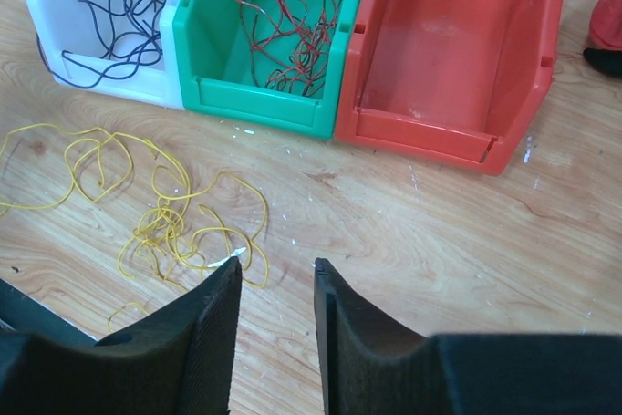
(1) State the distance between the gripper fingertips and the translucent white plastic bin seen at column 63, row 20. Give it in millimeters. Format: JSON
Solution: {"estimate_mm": 292}
